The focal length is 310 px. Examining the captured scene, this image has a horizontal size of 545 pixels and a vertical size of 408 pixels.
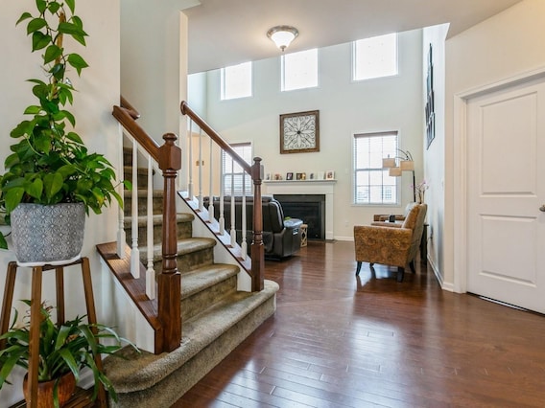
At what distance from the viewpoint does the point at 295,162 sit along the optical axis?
7725 millimetres

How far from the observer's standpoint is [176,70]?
2886 mm

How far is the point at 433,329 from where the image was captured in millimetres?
2359

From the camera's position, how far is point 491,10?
2829 mm

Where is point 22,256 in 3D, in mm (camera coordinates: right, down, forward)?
(-875, 183, 1063)

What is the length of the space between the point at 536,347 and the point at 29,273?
294 cm

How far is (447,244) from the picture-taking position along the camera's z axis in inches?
133

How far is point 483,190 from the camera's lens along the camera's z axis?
310 cm

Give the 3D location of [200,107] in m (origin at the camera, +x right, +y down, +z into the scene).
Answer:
(-2.00, -2.65, 8.52)

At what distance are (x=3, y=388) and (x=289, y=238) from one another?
3.76 meters

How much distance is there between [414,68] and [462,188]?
453 cm

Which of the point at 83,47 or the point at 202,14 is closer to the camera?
the point at 83,47

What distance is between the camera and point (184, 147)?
2939mm

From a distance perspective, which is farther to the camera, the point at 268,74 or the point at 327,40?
the point at 268,74

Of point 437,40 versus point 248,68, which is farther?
point 248,68

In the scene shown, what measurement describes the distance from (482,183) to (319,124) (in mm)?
4778

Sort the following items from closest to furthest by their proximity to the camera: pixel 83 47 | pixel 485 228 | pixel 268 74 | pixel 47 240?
pixel 47 240
pixel 83 47
pixel 485 228
pixel 268 74

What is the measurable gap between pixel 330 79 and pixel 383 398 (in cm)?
707

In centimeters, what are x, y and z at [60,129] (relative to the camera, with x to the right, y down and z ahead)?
(-78, -27, 113)

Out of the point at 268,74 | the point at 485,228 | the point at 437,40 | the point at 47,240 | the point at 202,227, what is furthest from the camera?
the point at 268,74

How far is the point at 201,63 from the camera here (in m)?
4.13

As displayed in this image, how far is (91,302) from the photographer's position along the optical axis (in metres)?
1.28

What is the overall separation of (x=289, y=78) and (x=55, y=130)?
7407mm
